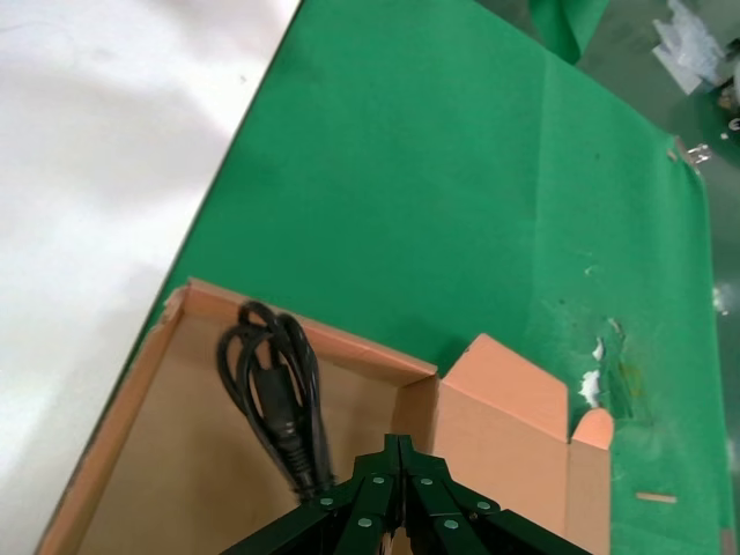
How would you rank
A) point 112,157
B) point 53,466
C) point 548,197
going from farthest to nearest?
point 548,197 > point 112,157 > point 53,466

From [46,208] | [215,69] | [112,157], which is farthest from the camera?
[215,69]

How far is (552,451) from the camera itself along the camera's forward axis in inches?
15.25

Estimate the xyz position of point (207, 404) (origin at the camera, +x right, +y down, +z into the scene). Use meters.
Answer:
(-0.107, 0.081, 0.294)

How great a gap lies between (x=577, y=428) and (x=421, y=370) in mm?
194

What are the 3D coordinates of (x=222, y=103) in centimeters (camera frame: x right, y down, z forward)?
(-12.0, -14.2, 36.2)

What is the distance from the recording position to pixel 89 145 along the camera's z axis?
30.5 cm

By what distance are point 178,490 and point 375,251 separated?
22.5 centimetres

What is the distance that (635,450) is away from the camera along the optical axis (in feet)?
1.444

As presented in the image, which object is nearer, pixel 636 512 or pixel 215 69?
pixel 215 69

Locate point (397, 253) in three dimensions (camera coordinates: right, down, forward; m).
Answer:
(0.021, -0.023, 0.394)

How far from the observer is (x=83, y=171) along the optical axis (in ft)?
0.980

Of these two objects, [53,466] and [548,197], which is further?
[548,197]

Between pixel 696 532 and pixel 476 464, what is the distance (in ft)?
0.961

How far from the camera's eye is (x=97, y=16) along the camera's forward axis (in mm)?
334

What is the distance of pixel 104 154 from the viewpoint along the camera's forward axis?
308 mm

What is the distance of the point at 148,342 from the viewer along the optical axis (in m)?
0.250

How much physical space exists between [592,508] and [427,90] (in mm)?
429

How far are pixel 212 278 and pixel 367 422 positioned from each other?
0.508 ft

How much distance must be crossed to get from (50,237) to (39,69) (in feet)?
0.401

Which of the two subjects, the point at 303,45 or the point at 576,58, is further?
the point at 576,58

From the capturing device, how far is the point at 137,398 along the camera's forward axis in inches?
10.39

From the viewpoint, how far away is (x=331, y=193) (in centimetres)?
38.4
